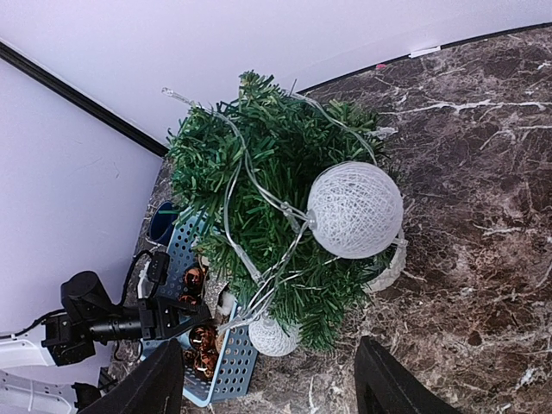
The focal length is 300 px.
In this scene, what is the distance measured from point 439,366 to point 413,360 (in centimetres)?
3.2

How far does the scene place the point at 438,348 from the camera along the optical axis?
263mm

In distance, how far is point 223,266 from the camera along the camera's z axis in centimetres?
18.5

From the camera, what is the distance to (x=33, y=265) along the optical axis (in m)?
0.592

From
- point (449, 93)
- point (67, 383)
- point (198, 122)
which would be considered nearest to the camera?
point (198, 122)

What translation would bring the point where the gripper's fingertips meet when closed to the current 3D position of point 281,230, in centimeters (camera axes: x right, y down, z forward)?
(0.7, -3.9, 6.8)

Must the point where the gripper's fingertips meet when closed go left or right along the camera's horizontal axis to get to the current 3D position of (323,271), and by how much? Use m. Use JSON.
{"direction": "right", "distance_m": 0.037}

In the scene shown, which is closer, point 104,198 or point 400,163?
point 400,163

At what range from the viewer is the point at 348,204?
137mm

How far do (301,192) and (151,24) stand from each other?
1.867 feet

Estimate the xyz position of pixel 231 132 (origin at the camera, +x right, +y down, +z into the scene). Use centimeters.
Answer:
(-2.1, -4.3, 16.3)

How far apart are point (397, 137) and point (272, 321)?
0.325 meters

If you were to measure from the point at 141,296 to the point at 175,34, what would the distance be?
51.4cm

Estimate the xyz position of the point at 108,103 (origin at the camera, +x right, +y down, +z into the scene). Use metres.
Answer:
(-0.481, -0.312, 0.763)

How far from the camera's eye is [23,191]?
595 millimetres

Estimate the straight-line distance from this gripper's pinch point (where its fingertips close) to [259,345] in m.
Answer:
0.168

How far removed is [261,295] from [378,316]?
0.642 feet

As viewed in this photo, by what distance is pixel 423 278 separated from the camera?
12.16 inches

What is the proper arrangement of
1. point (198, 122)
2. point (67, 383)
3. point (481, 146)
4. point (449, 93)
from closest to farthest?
point (198, 122), point (481, 146), point (449, 93), point (67, 383)

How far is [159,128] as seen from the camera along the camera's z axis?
2.805ft

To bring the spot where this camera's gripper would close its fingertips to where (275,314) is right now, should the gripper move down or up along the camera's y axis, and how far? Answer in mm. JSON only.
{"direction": "down", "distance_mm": 37}

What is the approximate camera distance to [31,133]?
61.8 cm

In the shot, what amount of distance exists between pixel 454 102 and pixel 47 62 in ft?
3.180

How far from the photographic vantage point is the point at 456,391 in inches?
8.96

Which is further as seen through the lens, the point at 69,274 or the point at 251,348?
the point at 69,274

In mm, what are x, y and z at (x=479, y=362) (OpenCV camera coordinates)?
(224, 164, 226)
